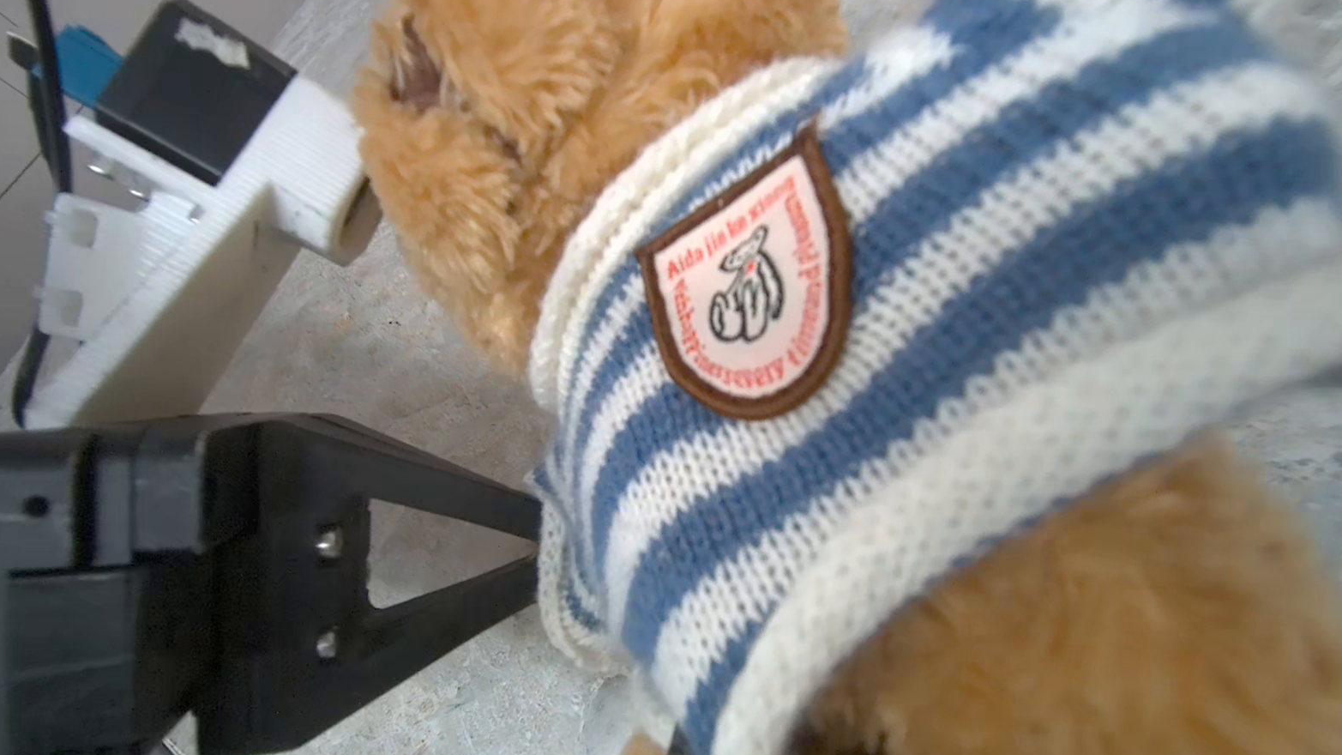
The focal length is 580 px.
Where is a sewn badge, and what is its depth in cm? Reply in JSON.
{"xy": [747, 269], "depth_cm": 7.6}
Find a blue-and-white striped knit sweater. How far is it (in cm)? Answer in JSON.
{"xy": [1112, 269], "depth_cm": 5.5}
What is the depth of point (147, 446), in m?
0.111
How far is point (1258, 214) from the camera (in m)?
0.052
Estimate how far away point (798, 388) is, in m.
0.069
